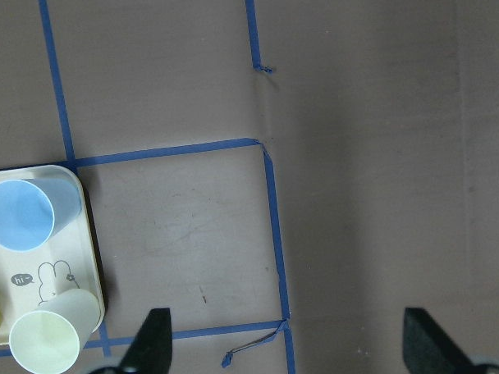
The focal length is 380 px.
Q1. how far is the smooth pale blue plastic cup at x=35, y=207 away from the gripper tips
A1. 42 cm

